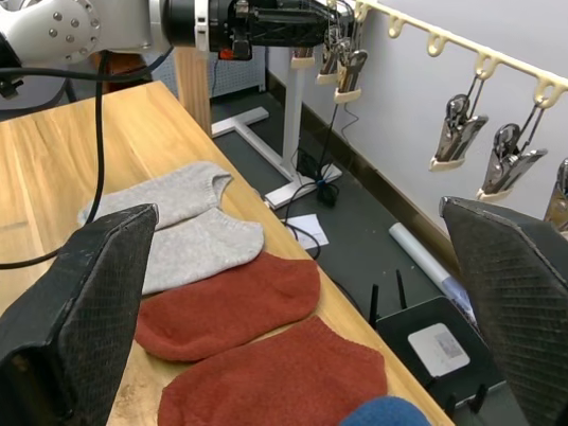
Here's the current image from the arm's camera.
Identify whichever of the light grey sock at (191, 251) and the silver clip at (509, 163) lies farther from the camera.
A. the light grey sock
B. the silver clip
A
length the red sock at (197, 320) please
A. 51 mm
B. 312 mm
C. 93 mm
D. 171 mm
D
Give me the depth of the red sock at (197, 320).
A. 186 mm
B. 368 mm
B
